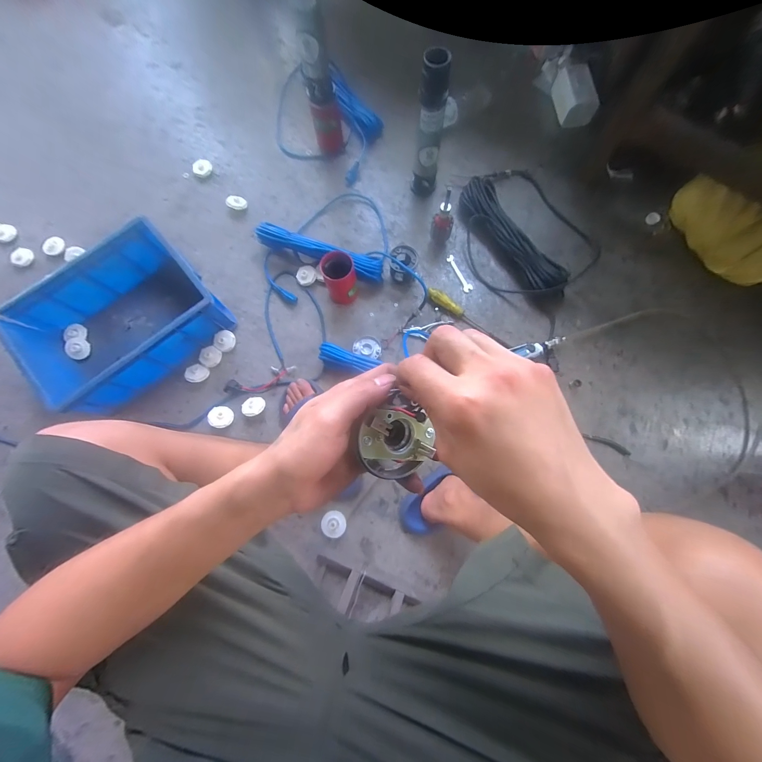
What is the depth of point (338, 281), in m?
0.762
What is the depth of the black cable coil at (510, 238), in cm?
85.6
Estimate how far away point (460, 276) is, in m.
0.863
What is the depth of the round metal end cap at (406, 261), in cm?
83.7
